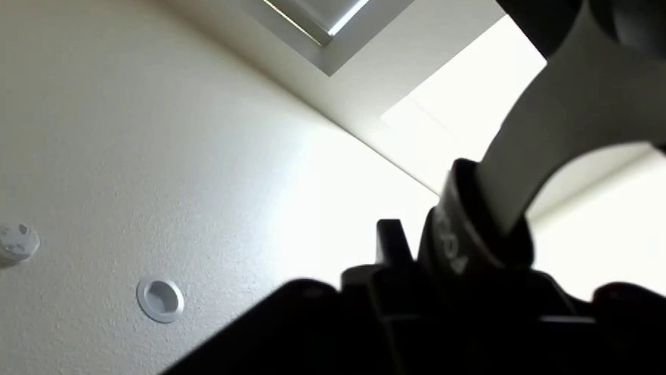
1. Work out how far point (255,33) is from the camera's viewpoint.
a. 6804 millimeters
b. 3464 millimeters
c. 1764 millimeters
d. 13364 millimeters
b
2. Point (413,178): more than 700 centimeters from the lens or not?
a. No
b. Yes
a
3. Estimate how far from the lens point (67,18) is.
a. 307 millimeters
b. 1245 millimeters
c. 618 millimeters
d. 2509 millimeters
d
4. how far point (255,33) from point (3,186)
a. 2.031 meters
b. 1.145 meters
a
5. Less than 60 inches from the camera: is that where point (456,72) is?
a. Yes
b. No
b
